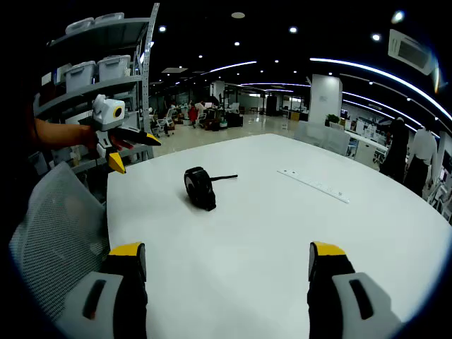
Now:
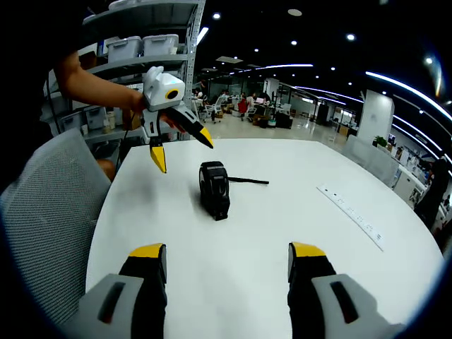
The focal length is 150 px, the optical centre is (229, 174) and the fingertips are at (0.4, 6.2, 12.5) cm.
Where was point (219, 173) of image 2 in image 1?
[203, 174]
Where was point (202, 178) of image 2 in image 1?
[189, 182]
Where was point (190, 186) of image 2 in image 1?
[177, 192]
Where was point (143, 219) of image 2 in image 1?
[146, 229]
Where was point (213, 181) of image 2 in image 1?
[200, 181]
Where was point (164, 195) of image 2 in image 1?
[159, 204]
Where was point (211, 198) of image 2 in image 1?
[200, 194]
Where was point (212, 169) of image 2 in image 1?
[197, 173]
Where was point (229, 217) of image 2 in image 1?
[217, 206]
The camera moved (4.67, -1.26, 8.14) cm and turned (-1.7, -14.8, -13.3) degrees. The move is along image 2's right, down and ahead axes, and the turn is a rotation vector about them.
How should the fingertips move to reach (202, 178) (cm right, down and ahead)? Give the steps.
Same point in image 1: (189, 182)
Lens distortion: small
With the camera's turn undone = (189, 182) rotated by (1.7, 14.8, 13.3) degrees = (228, 173)
Disparity in x = 228 - 202 = 26 px
Pixels from centre = 228 - 229 = -1 px
Depth = (focal length * move right - pixels from centre * move ahead) / disparity = (150 * 4.67 - (-1) * 8.14) / 26 = (700.5 - (-8.14)) / 26 = 708.64 / 26 = 27.3 cm
Right of the camera ~ -5.1 cm
Down from the camera ~ 0.8 cm
From the fingertips = (right, down, depth) - fingertips = (-5.1, 0.8, 27.3) - (0.4, 6.2, 12.5) = (-5.5, -5.4, 14.8) cm
Between the fingers? no
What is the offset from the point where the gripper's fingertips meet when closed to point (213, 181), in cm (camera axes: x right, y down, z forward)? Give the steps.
Same point in image 1: (200, 181)
Lens distortion: small
With the camera's turn undone = (200, 181) rotated by (1.7, 14.8, 13.3) degrees = (238, 174)
Disparity in x = 238 - 213 = 25 px
Pixels from centre = 238 - 229 = 9 px
Depth = (focal length * move right - pixels from centre * move ahead) / disparity = (150 * 4.67 - 9 * 8.14) / 25 = (700.5 - 73.26) / 25 = 627.24 / 25 = 25.1 cm
Right of the camera = (x - centre x) * depth / focal length = (213 - 229) * 25.1 / 150 = -2.7 cm
Down from the camera = (y - centre y) * depth / focal length = (181 - 174) * 25.1 / 150 = 1.2 cm
From the fingertips = (right, down, depth) - fingertips = (-2.7, 1.2, 25.1) - (0.4, 6.2, 12.5) = (-3.1, -5.0, 12.6) cm
Between the fingers? no
